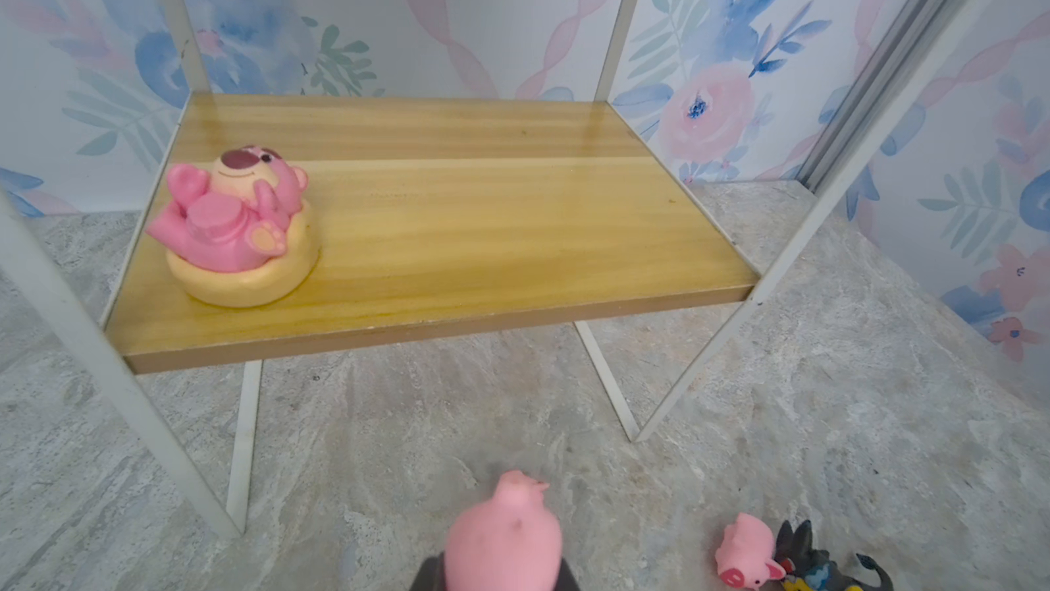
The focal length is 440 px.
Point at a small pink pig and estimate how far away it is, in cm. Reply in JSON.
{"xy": [746, 551], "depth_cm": 27.5}
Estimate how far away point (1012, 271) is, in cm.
51.5
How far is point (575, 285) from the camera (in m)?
0.209
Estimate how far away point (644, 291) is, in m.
0.213
